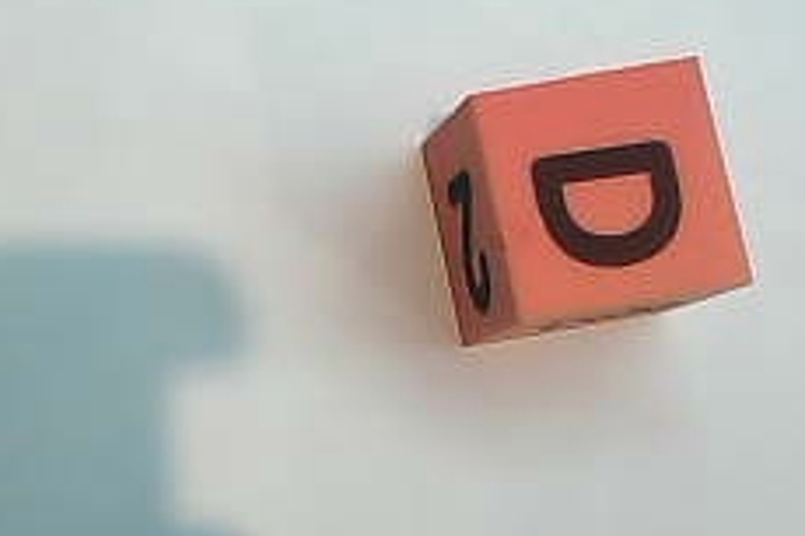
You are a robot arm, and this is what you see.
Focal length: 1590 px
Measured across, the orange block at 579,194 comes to 6.4cm.
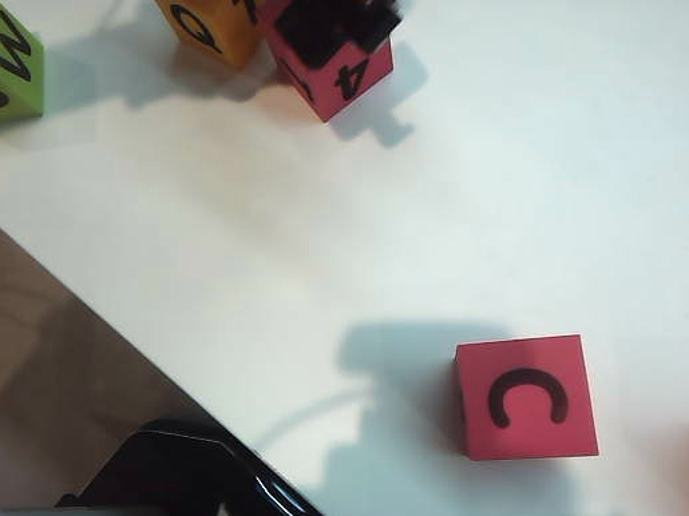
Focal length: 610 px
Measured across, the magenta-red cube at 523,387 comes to 5.1cm.
